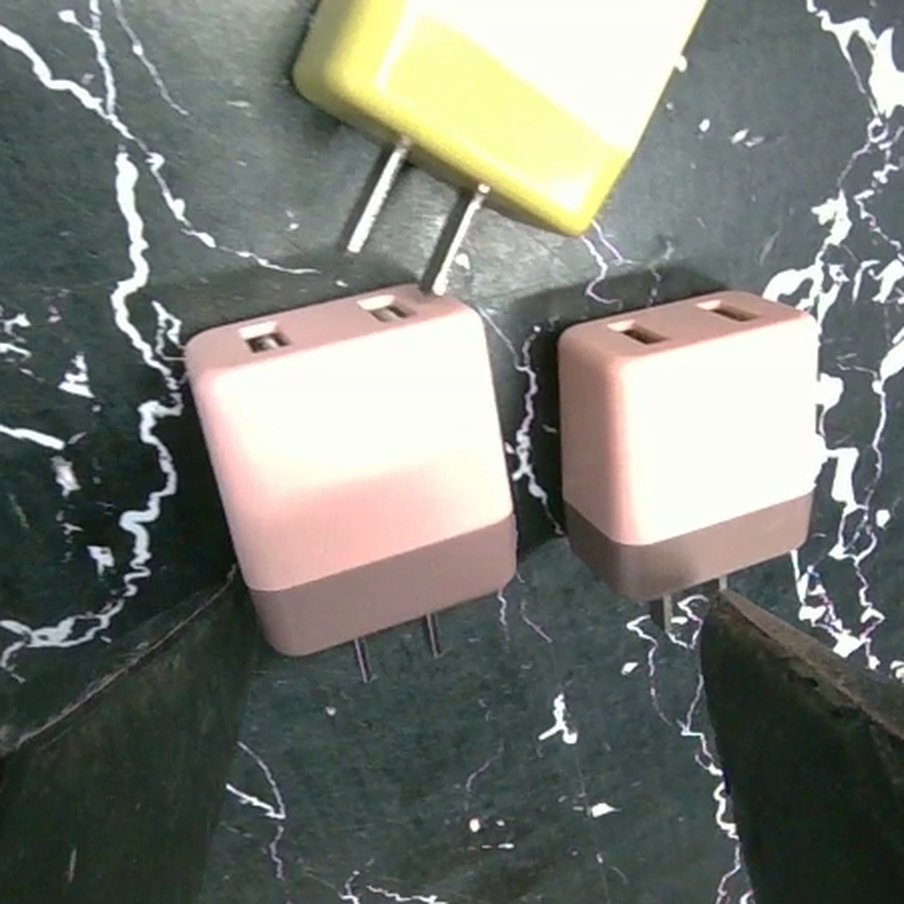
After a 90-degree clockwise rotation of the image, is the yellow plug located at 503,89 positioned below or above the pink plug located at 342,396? below
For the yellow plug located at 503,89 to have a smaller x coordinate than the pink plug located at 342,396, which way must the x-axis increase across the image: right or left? left
